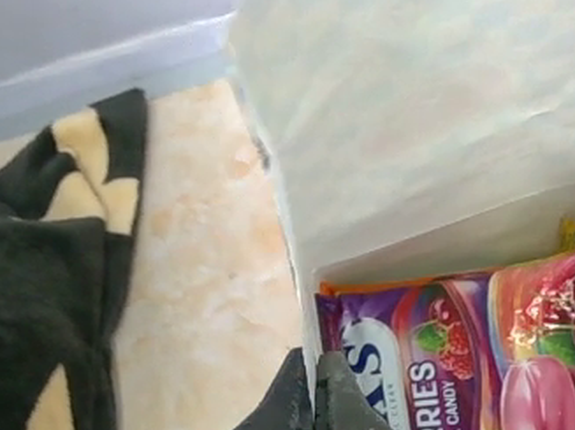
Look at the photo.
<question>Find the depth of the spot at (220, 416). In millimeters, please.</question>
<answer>396 millimeters</answer>
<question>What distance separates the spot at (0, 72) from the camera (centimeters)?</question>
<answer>48.6 centimeters</answer>
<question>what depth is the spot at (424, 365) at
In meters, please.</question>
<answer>0.284 meters</answer>
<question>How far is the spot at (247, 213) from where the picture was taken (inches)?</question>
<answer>17.0 inches</answer>
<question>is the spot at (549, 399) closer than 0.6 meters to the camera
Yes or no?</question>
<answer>Yes</answer>
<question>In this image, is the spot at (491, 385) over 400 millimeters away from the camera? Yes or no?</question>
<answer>No</answer>
